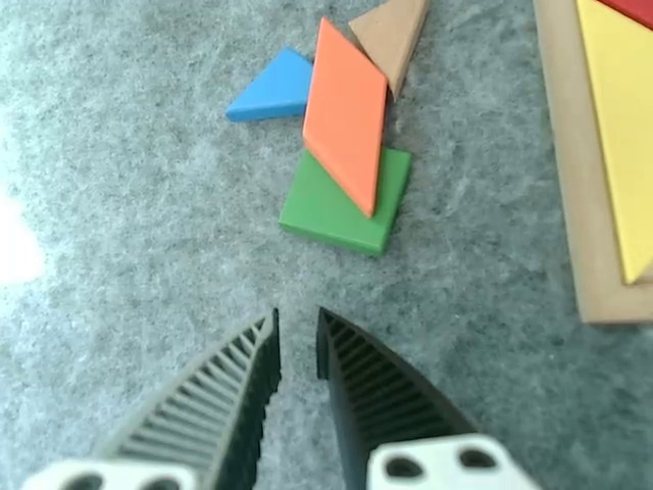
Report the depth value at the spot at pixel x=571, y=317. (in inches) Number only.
5.3
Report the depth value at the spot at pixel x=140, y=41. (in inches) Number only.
7.4
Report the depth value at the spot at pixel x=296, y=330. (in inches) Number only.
5.8
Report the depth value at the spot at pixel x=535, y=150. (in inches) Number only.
5.7
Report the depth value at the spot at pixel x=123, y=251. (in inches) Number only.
6.6
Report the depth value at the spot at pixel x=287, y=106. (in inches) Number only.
6.4
